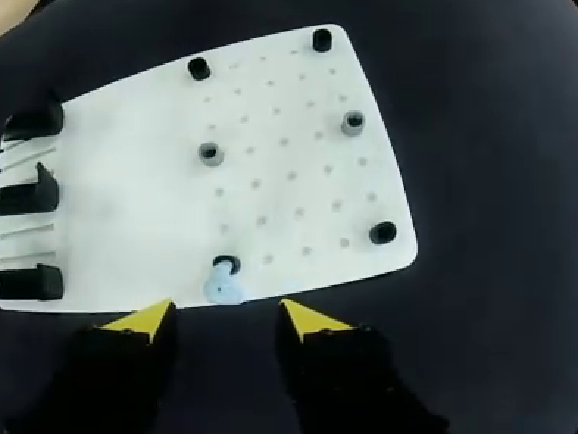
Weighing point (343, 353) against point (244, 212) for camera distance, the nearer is point (343, 353).
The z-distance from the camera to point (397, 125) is 7 inches.
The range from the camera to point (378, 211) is 6 inches.
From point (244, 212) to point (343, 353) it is 4 inches.
